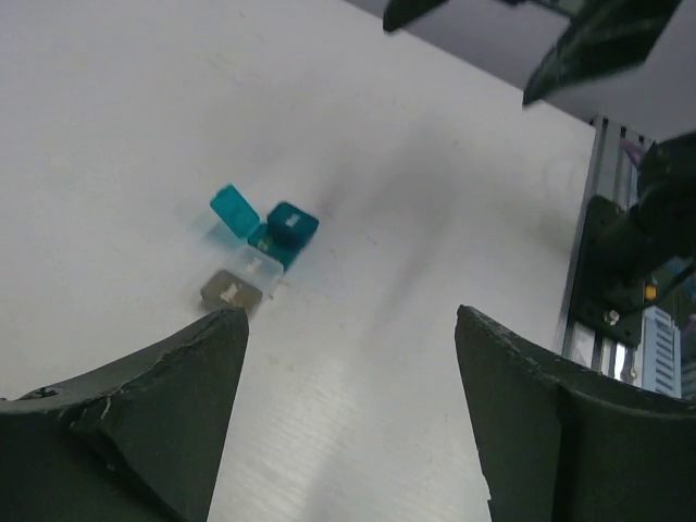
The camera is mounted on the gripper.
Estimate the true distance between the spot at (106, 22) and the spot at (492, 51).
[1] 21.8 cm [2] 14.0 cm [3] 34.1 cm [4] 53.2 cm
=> 4
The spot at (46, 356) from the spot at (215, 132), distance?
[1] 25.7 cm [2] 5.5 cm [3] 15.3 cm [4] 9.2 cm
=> 1
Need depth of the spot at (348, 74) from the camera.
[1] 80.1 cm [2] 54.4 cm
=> 2
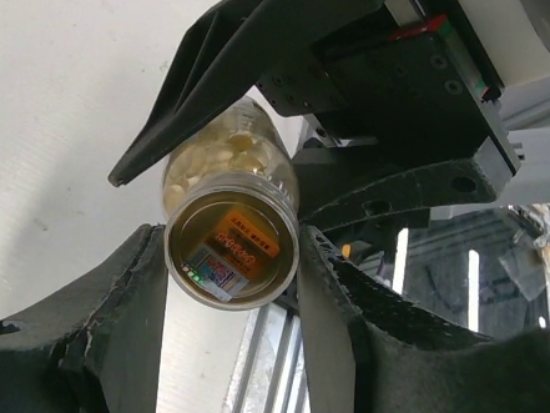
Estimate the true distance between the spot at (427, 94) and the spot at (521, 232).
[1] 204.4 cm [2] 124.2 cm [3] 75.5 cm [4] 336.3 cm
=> 3
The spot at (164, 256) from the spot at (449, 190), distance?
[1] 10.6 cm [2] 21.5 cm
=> 1
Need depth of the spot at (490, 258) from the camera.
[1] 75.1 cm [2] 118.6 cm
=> 1
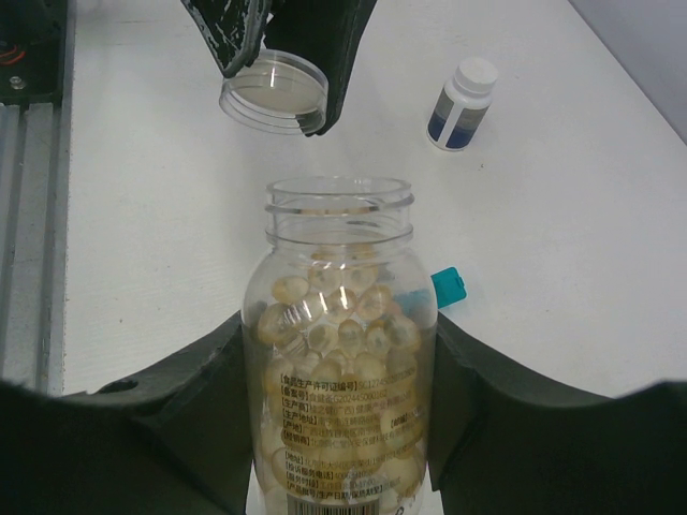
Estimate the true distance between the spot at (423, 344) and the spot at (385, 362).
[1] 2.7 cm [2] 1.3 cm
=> 2
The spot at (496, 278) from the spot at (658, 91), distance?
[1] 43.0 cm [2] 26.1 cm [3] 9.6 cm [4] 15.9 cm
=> 1
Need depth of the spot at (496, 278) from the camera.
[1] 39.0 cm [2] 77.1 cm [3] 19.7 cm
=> 1
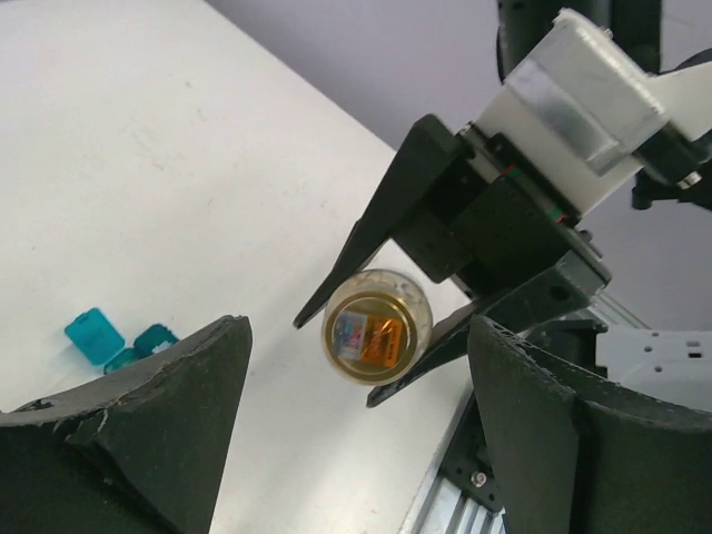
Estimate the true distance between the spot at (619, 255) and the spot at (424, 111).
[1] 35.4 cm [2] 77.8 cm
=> 1
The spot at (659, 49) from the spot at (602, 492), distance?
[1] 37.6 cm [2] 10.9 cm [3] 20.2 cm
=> 3
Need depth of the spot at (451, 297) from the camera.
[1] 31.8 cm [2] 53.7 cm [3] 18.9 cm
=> 2
